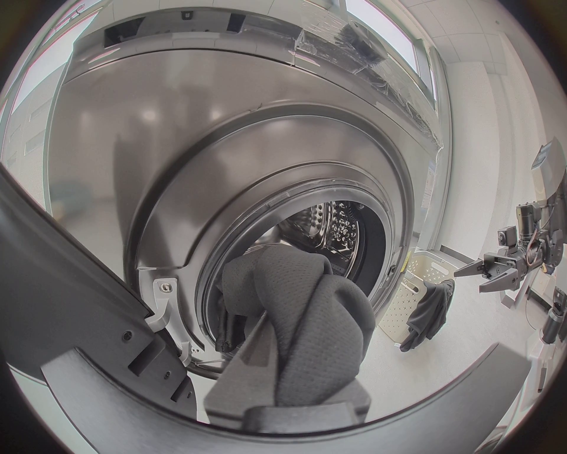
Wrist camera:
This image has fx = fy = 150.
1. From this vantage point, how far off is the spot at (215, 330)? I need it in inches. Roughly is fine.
It's about 6 in away.
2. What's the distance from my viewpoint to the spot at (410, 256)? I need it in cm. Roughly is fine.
Around 29 cm.
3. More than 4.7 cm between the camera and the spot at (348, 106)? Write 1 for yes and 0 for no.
1
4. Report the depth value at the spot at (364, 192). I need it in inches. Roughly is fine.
It's roughly 7 in from the lens.
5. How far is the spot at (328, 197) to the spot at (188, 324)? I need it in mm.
Just about 204 mm.
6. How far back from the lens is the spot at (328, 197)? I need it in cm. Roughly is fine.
15 cm, roughly.
